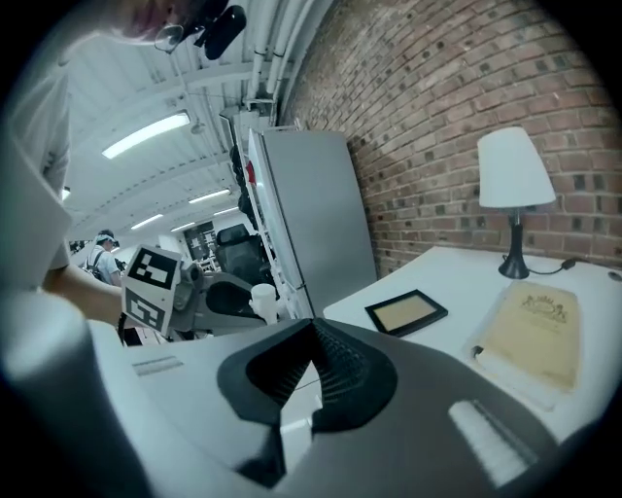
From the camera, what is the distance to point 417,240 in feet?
2.128

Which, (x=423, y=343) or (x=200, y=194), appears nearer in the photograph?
(x=423, y=343)

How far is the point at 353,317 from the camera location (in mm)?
327

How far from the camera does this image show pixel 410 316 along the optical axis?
0.821 feet

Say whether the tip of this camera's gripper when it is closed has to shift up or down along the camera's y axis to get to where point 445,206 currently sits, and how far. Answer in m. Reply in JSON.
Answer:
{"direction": "up", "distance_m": 0.221}

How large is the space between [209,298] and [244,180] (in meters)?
1.386

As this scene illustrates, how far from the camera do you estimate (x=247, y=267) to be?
1.426 meters

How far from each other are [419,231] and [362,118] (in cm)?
69.4

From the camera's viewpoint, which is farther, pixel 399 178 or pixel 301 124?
pixel 301 124

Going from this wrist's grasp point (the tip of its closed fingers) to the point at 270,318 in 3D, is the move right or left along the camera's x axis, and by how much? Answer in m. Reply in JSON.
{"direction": "left", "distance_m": 0.054}

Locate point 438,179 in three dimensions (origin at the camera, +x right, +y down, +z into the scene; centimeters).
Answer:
(50.7, -27.7, 45.4)

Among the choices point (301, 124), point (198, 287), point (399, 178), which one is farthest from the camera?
point (301, 124)

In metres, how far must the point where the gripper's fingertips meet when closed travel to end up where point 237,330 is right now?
0.114

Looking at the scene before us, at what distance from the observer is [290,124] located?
1.472 metres

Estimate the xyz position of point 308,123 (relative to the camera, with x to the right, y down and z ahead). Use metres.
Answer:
(-0.046, -1.169, 1.129)

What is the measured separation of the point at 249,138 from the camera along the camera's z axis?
0.632 metres

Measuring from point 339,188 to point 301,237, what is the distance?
1.153 feet

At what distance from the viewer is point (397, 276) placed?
442 millimetres

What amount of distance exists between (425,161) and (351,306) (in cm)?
64.6

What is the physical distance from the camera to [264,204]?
79.2 centimetres

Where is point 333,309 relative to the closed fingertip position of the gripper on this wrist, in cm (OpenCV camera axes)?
(6.3, 11.7, 27.6)

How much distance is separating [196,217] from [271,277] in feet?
12.397

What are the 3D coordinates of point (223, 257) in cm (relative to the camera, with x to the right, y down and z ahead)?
(-94.9, 9.9, 139.5)

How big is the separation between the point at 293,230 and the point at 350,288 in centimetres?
48.3

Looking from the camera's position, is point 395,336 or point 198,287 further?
point 395,336

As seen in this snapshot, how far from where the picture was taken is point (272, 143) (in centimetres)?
61.8

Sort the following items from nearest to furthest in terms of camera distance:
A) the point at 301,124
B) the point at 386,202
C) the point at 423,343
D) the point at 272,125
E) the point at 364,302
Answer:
the point at 423,343 < the point at 364,302 < the point at 386,202 < the point at 301,124 < the point at 272,125
